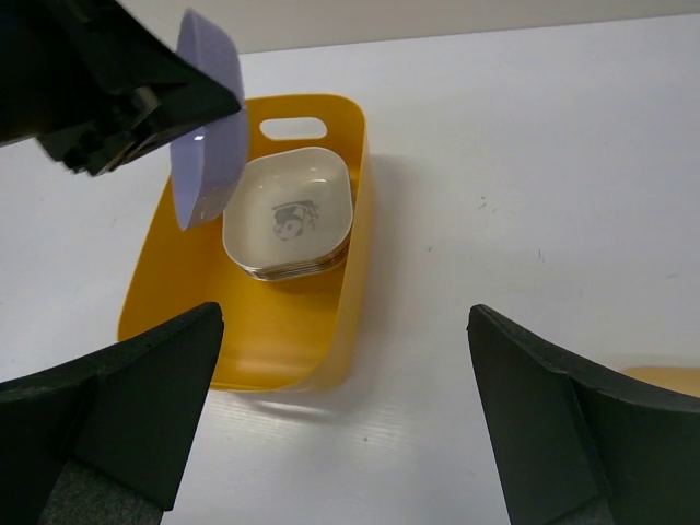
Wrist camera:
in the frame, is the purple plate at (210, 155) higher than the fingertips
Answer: Yes
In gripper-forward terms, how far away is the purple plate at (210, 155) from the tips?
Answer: 14.8 cm
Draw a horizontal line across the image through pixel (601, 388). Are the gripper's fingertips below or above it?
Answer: Above
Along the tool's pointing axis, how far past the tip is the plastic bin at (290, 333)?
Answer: 15.7 cm
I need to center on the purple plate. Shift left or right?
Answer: Left
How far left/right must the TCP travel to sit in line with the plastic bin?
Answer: Left 7.0 cm
